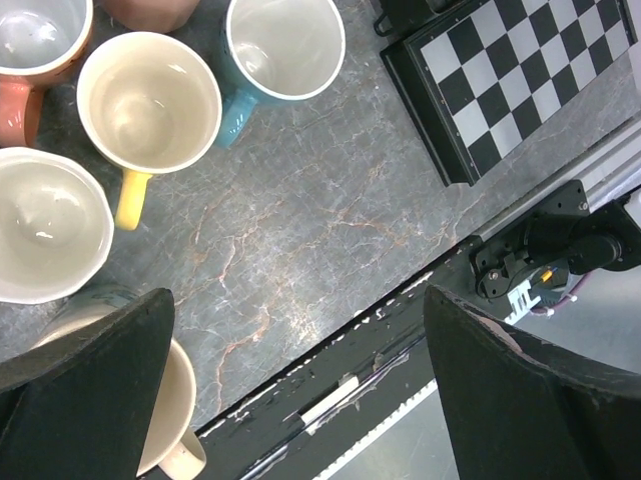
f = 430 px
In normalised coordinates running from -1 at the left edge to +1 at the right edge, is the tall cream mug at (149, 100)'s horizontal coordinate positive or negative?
negative
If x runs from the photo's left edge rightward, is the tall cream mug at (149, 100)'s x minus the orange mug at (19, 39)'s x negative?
no
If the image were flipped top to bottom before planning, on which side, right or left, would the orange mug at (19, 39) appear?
left
